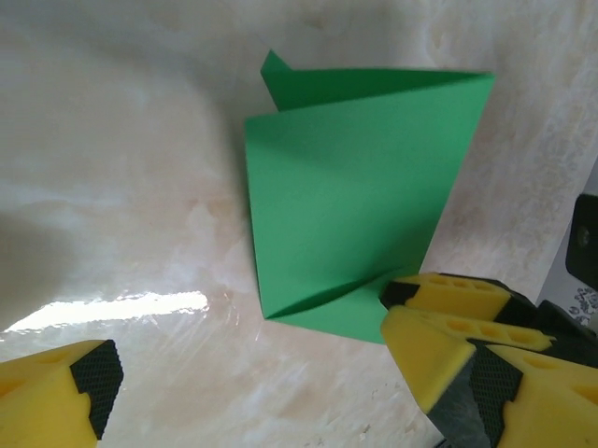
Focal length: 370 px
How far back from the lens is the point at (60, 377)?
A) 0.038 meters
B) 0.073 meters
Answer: B) 0.073 meters
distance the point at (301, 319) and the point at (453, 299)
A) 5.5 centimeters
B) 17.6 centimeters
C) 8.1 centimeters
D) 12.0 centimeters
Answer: C) 8.1 centimeters
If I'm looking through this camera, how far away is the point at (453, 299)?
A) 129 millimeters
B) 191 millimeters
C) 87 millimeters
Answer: B) 191 millimeters
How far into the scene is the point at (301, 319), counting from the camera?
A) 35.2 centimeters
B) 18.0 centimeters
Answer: B) 18.0 centimeters
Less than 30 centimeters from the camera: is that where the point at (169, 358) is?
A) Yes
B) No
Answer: A) Yes
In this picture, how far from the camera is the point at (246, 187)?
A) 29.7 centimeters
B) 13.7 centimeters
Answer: B) 13.7 centimeters
